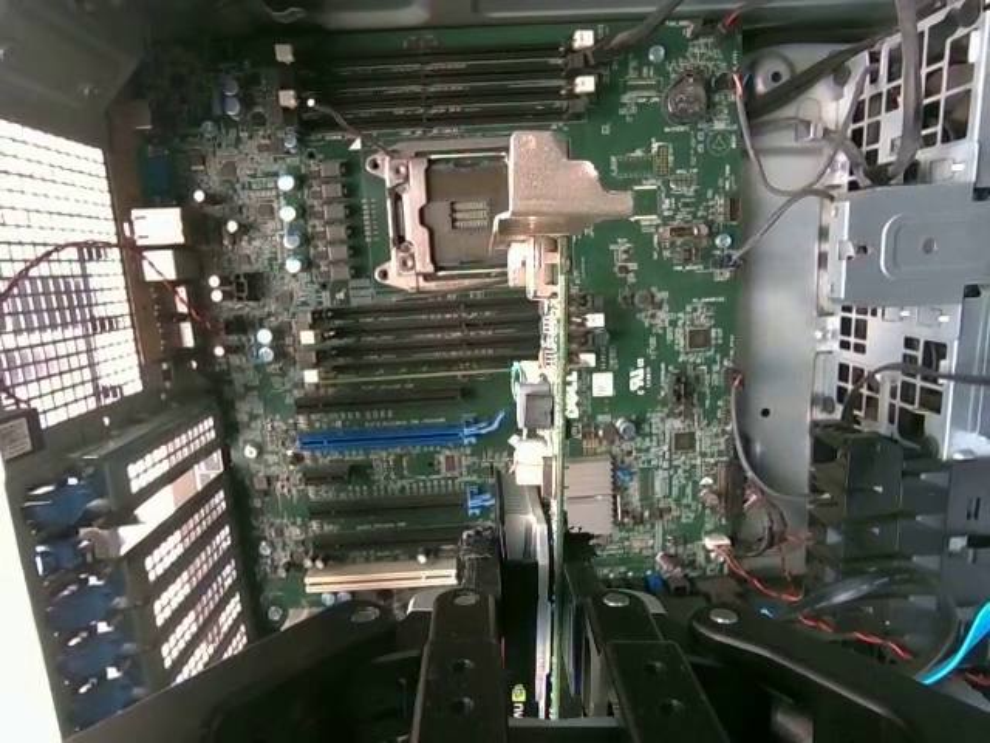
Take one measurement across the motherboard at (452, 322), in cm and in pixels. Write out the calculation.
True size ≈ 29.3 cm
Endpoints: (182, 334), (733, 310)
Size in pixels = √((733 − 182)² + (334 − 310)²) = 552 px
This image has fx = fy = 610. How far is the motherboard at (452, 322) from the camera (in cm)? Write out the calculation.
Depth = focal length × true size / size in pixels = 610 × 29.3 / 552 = 32.4 cm
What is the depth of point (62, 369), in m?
0.235
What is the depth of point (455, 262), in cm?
32.0
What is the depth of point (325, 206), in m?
0.310
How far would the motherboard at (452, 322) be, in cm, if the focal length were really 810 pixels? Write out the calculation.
Depth = focal length × true size / size in pixels = 810 × 29.3 / 552 = 43.0 cm
